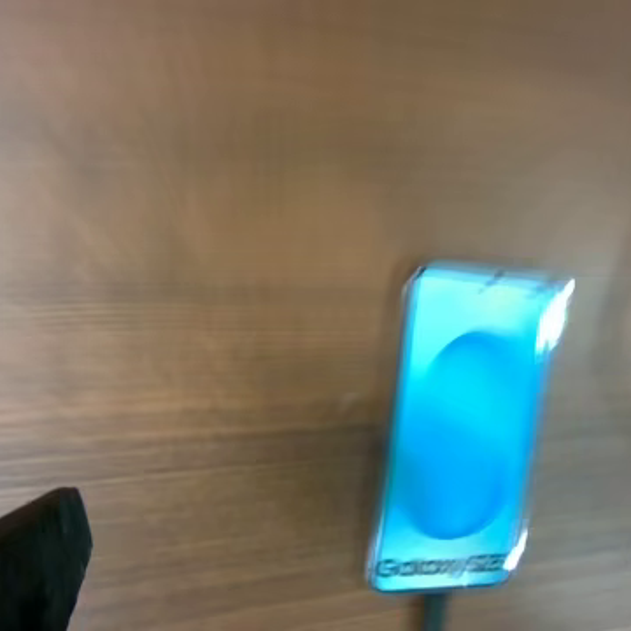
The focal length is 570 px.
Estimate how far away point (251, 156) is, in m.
0.217
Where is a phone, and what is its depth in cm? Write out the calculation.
Pixel: (486, 312)
Edge pixels: (448, 587), (492, 266)
Apparent span = √((492 - 448)² + (587 - 266)²) = 324 px
Physical span ≈ 14.9 cm
Distance = focal length · physical span / apparent span = 570 · 14.9 / 324 = 26.2 cm
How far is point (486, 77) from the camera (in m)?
0.243
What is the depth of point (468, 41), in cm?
23.8
